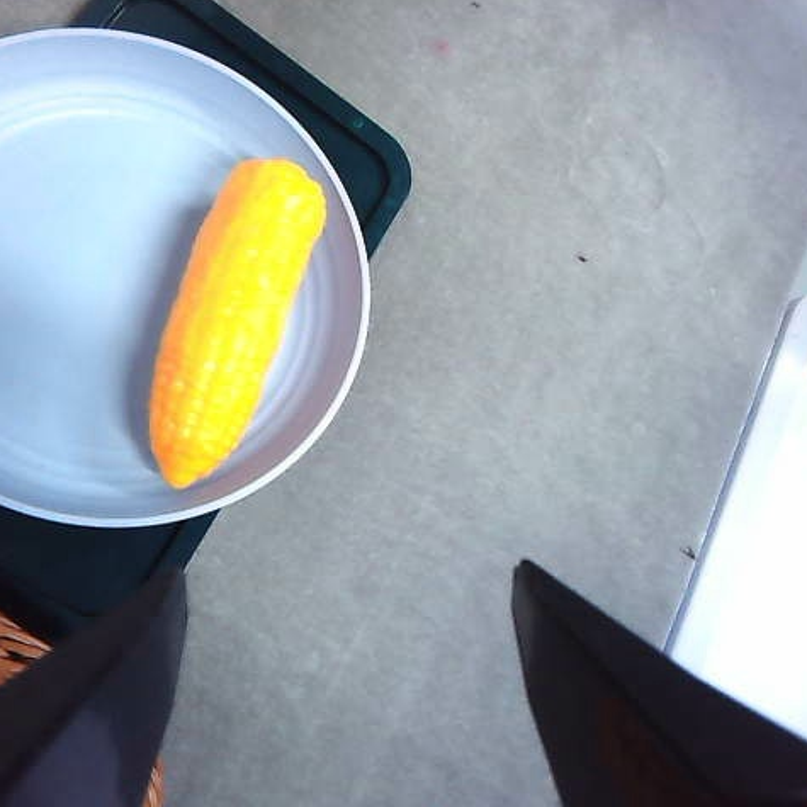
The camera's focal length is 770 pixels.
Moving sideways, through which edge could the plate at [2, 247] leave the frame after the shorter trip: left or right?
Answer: left
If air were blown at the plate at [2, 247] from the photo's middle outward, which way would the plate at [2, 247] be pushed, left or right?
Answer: left
